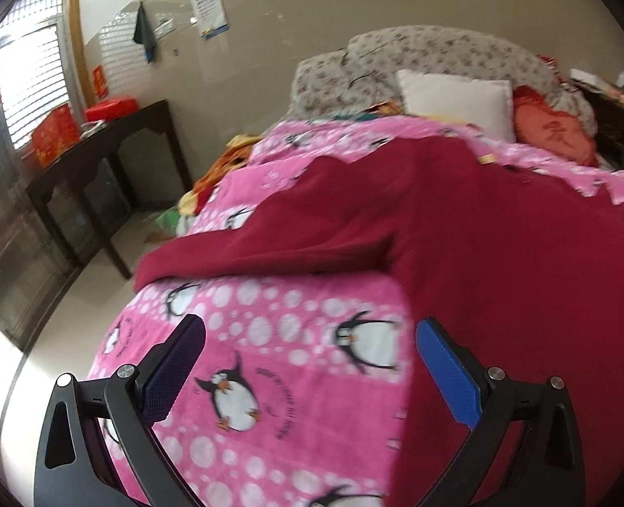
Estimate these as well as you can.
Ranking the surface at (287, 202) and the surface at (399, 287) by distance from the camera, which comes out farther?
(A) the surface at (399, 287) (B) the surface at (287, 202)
(B) the surface at (287, 202)
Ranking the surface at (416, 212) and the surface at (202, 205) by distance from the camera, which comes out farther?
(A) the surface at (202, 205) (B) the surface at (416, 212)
(A) the surface at (202, 205)
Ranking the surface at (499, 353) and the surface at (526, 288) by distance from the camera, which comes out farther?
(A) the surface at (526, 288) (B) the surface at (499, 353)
(A) the surface at (526, 288)
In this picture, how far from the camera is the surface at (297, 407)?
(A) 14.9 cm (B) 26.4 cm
(A) 14.9 cm
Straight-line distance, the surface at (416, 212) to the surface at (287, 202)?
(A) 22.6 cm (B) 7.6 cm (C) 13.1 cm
(C) 13.1 cm
